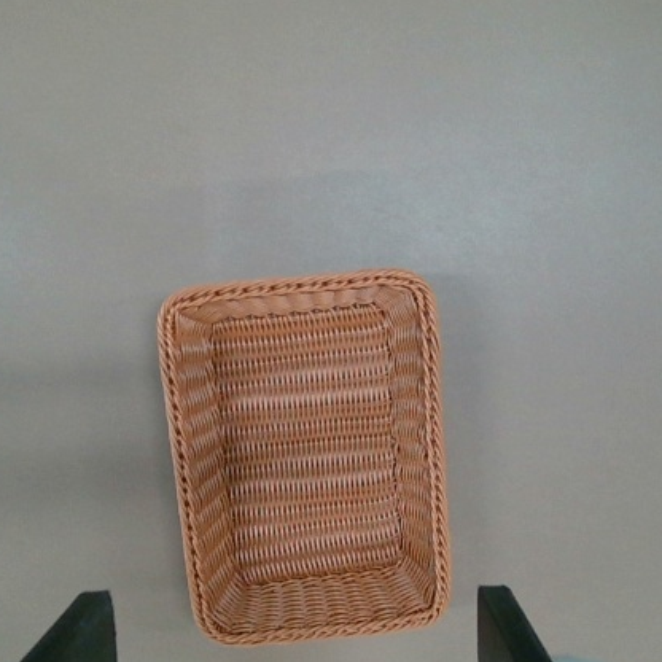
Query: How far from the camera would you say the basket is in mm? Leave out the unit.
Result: 600
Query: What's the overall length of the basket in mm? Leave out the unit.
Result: 337
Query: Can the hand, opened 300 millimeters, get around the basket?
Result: yes
